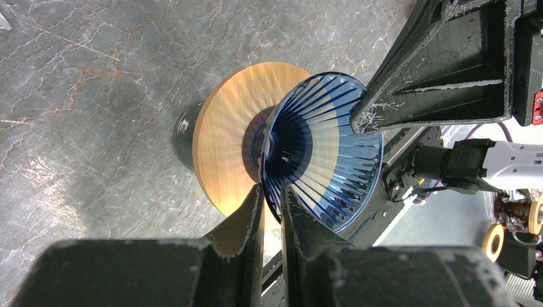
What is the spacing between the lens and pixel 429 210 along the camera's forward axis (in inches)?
24.35

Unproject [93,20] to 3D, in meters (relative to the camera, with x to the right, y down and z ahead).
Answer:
(-0.162, -0.119, 0.243)

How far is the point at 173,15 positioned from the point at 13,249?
0.26 metres

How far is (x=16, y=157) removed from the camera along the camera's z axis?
0.23m

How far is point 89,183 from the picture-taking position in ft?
0.84

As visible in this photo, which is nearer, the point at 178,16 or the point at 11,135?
the point at 11,135

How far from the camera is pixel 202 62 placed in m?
0.30

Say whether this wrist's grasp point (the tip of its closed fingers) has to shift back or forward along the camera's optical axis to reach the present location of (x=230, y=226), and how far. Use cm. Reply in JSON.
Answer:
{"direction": "back", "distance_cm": 6.3}

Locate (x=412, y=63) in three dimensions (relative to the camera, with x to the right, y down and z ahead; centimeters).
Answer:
(7.1, -4.8, 14.4)

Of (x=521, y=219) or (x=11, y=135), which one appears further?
(x=521, y=219)

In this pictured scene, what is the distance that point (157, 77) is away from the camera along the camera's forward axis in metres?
0.28

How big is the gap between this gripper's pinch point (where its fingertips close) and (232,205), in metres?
0.04

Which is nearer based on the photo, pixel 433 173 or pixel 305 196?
pixel 305 196

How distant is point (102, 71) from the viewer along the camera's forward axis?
252 millimetres

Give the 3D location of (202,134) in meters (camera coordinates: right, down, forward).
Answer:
(-0.045, -0.012, 0.167)

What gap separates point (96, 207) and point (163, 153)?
0.08 meters

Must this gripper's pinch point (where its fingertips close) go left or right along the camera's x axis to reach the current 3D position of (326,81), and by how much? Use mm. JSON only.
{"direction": "right", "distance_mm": 31}

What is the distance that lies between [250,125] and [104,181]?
17.6 cm

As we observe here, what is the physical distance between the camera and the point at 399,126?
0.17 metres

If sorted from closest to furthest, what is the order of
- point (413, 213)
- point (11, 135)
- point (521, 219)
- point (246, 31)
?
point (11, 135) < point (246, 31) < point (413, 213) < point (521, 219)

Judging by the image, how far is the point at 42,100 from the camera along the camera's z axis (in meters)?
0.23

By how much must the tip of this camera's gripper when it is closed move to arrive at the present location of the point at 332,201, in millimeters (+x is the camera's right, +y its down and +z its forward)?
(41, 14, 42)

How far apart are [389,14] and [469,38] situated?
1.281 feet

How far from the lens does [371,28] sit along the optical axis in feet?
1.45

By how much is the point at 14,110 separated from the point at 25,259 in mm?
129

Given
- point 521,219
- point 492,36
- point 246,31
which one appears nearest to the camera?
point 492,36

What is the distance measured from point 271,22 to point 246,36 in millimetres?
42
